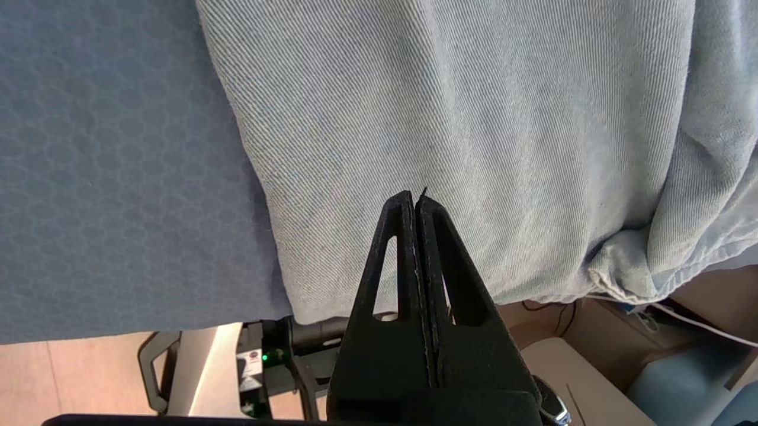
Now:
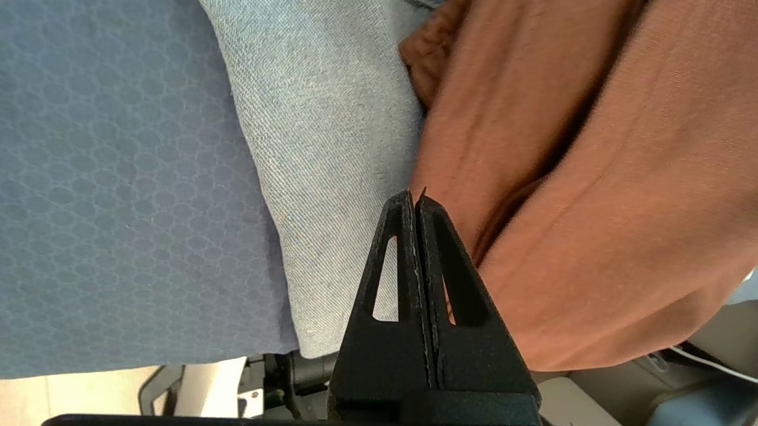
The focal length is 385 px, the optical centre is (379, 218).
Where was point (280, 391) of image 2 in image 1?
[279, 351]
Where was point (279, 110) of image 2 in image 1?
[258, 46]
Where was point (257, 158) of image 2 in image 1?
[236, 104]
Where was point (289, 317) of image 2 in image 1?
[280, 282]
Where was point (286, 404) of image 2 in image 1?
[285, 364]
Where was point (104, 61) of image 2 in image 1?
out of view
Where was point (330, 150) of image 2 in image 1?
[320, 97]
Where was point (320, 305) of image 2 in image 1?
[313, 270]
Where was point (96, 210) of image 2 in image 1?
[51, 164]
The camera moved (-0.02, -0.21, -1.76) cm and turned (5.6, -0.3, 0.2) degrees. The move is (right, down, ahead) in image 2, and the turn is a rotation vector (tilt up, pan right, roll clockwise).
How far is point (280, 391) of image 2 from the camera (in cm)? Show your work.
In image 1: (279, 351)
Lens distortion: small
Corrected for the turn = (279, 351) rotated by (-5.6, 0.3, -0.2) degrees = (278, 395)
Shift in y = 395 − 391 = 4 px, too small to triangulate
Depth ≈ 75.6 cm
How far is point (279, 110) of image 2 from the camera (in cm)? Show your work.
In image 1: (258, 46)
Lens distortion: small
Corrected for the turn = (258, 46) rotated by (-5.6, 0.3, -0.2) degrees = (264, 90)
Shift in y = 90 − 110 = -20 px
Pixels from centre = 90 − 218 = -128 px
Depth = (focal length × move down − pixels from centre × move ahead) ÷ shift = (385 × (-0.21) − (-128) × (-1.76)) ÷ (-20) = (-80.85 − 225.28) ÷ (-20) = -306.13 ÷ (-20) = 15.3 cm
